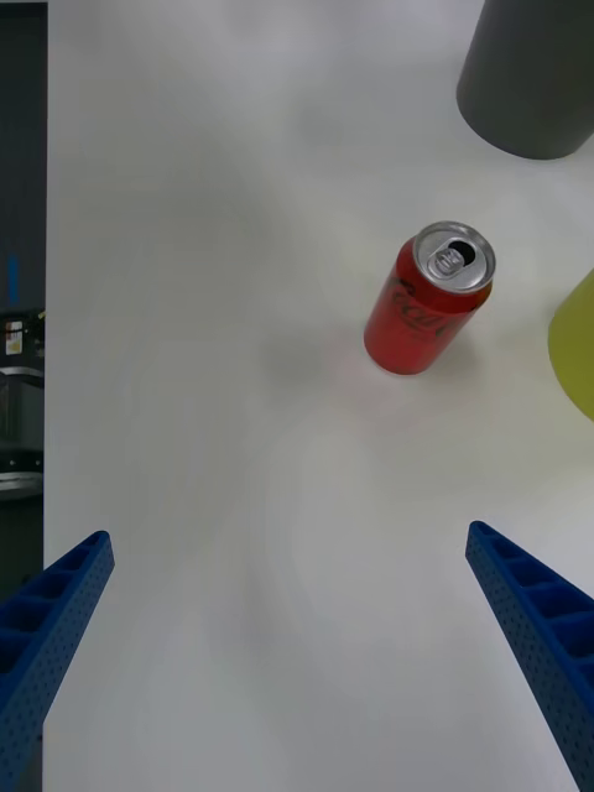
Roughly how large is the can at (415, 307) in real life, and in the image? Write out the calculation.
True size ≈ 12.6 cm
Endpoints: (373, 358), (478, 233)
Size in the image = √((478 - 373)² + (358 - 233)²) = 163 px
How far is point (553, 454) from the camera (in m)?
0.40
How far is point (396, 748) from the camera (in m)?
0.31
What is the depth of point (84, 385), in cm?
37.4
